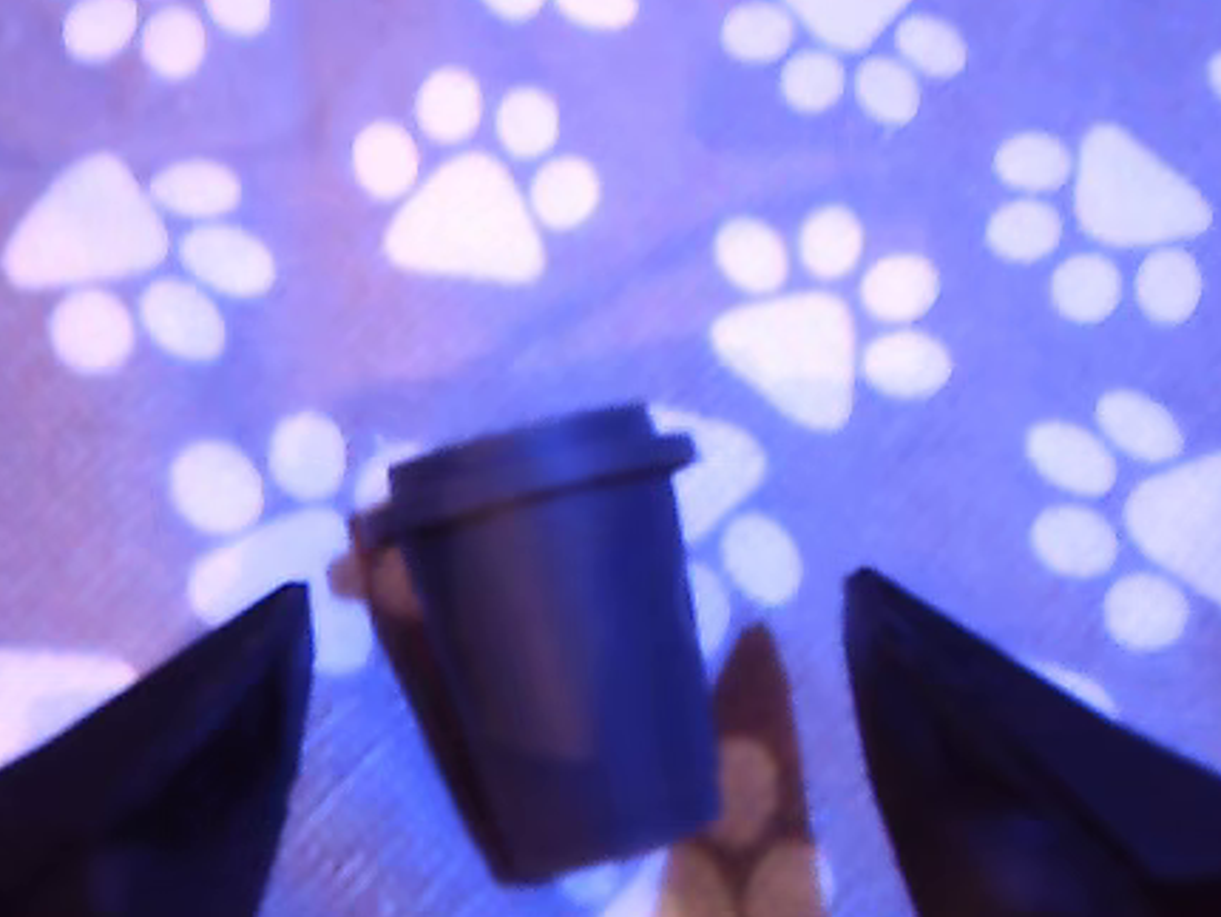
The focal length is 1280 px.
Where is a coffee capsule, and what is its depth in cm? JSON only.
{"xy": [560, 637], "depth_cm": 12.1}
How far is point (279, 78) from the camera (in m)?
0.173
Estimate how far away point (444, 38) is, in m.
0.178
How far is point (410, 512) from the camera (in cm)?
12.5
